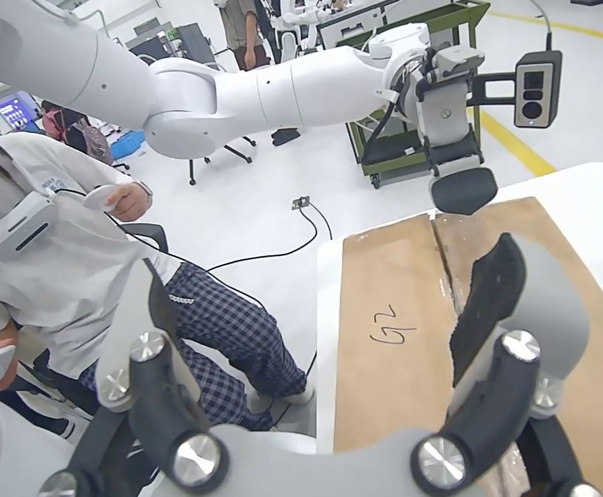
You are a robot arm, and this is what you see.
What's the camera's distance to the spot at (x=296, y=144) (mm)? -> 2724 millimeters
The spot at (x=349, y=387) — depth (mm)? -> 291 millimeters
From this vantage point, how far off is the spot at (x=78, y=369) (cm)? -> 79.5 centimeters
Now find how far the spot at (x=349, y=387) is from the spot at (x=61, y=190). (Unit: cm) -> 75.3 centimeters
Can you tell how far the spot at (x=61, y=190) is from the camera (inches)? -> 28.4 inches
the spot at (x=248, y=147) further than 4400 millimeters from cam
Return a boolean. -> false
